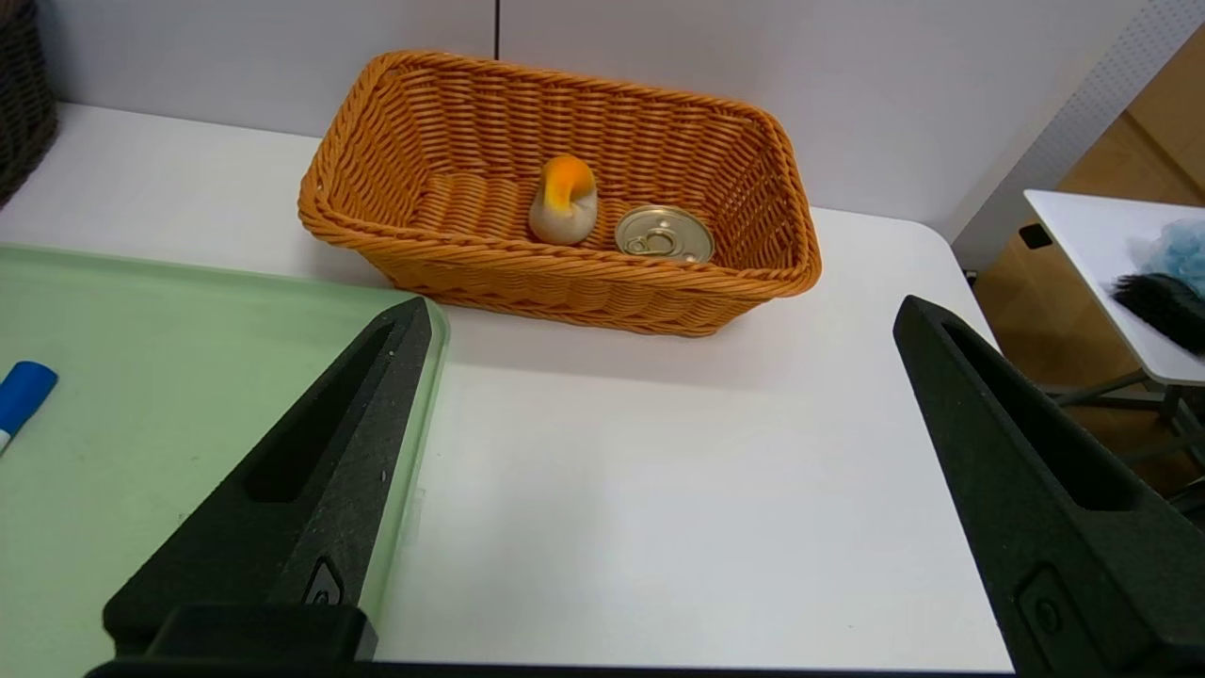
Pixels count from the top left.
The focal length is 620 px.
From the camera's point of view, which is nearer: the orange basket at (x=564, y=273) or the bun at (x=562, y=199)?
Closer: the orange basket
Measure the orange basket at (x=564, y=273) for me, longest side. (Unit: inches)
My estimate is 11.7 in.
